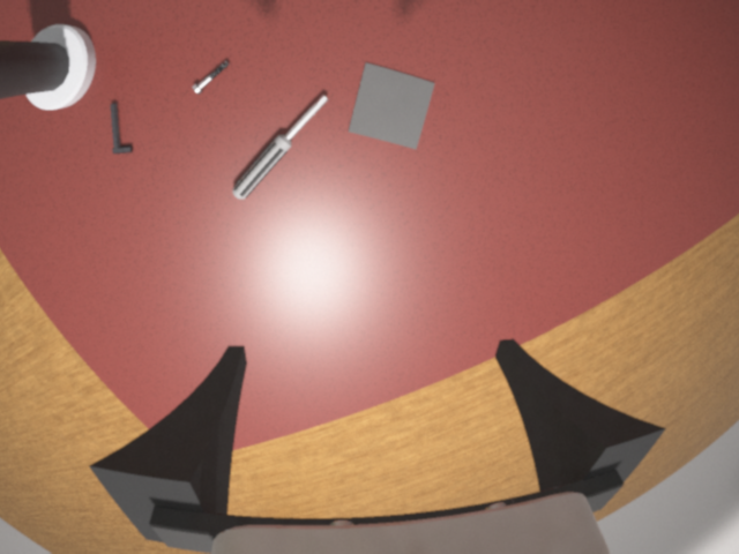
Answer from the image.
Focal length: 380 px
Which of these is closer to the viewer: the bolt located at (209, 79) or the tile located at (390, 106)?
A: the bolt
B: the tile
A
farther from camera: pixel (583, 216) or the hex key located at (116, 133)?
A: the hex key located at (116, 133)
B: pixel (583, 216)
B
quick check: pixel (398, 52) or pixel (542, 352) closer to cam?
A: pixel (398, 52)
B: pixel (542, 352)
A
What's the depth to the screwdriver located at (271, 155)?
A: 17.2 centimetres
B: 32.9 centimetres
B
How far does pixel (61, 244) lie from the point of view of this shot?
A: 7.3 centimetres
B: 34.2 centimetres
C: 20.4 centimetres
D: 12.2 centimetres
B
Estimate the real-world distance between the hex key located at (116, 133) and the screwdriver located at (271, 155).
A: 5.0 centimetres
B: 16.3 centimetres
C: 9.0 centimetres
B
